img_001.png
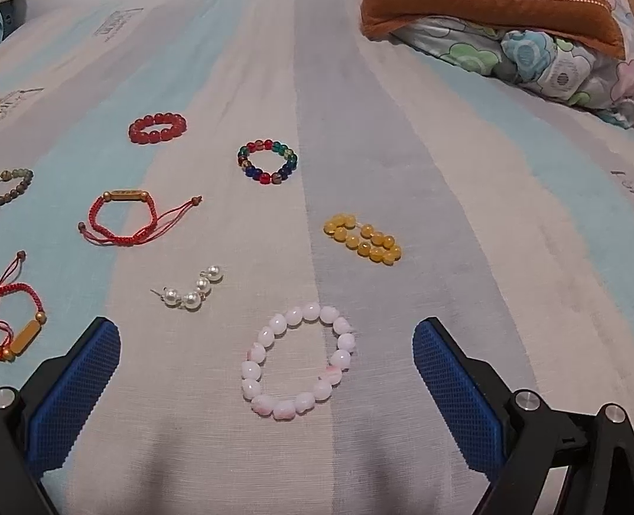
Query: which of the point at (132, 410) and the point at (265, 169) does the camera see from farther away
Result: Ranking the point at (132, 410) and the point at (265, 169) by depth, the farther comes out as the point at (265, 169).
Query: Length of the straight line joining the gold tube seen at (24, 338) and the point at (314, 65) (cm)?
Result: Taking depth into account, the gold tube seen at (24, 338) and the point at (314, 65) are 61.3 cm apart.
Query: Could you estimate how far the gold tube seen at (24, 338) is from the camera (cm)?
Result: From where the picture was taken, the gold tube seen at (24, 338) is about 18.0 cm away.
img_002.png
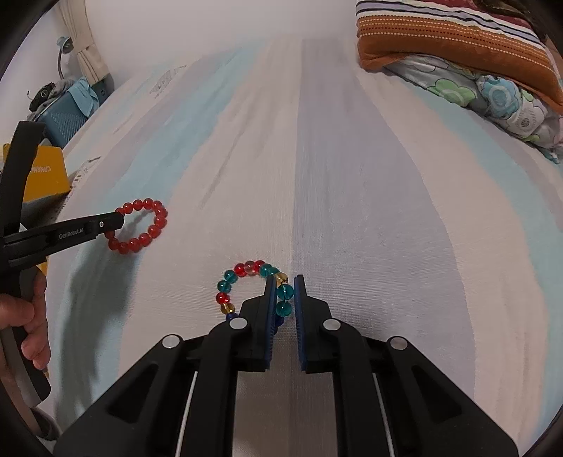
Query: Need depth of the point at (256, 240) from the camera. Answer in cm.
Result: The camera depth at the point at (256, 240) is 18.3 cm.
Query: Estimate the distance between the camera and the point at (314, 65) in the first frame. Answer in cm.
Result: The point at (314, 65) in the first frame is at a depth of 59.6 cm.
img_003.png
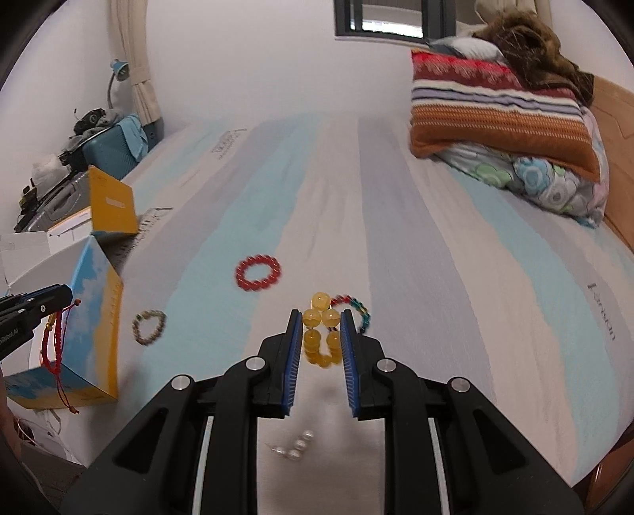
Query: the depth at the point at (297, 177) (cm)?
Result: The camera is separated from the point at (297, 177) by 60.9 cm.
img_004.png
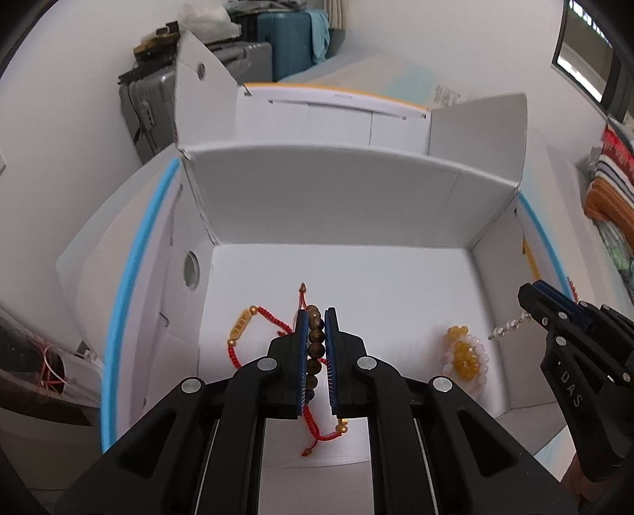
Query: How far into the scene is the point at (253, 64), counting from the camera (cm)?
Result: The estimated depth of the point at (253, 64) from the camera is 54.1 cm.
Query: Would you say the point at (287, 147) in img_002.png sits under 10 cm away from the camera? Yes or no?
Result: no
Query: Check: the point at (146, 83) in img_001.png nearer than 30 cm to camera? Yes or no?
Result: no
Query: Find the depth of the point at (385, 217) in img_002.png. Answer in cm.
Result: The point at (385, 217) in img_002.png appears at a camera distance of 18.5 cm.
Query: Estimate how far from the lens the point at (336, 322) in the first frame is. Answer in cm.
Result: Along the camera's viewing axis, the point at (336, 322) in the first frame is 22.7 cm out.
